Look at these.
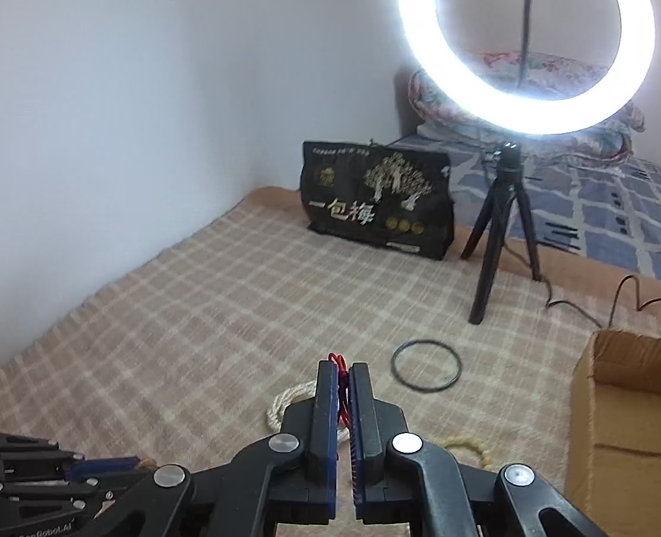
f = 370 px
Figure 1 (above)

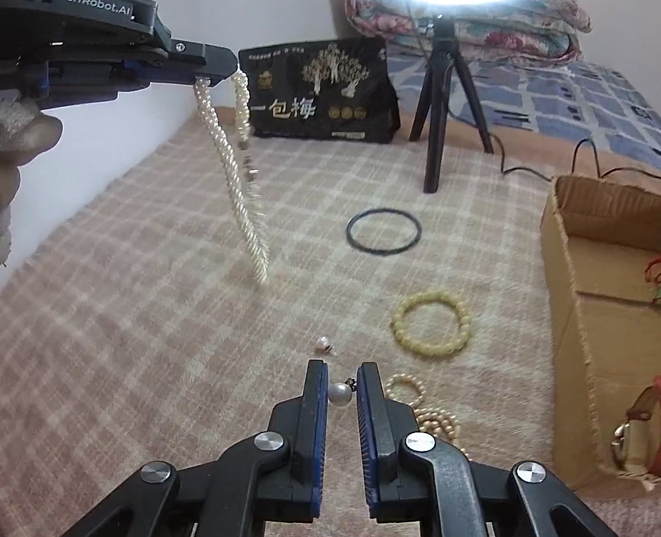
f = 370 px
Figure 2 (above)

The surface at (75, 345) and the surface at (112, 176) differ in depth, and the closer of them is the surface at (75, 345).
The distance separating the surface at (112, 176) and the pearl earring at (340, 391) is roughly 23.1 inches.
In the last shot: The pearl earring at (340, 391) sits 4.7 inches from the camera.
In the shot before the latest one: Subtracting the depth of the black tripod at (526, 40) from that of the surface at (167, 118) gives 9.9 inches.
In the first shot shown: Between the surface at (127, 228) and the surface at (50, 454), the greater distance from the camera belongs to the surface at (127, 228).
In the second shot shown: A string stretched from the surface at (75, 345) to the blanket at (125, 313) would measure 2.5 inches.
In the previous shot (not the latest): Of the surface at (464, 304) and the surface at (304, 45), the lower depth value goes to the surface at (464, 304).
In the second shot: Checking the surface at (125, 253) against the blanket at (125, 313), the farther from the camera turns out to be the surface at (125, 253).
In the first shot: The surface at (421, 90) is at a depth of 40.1 inches.
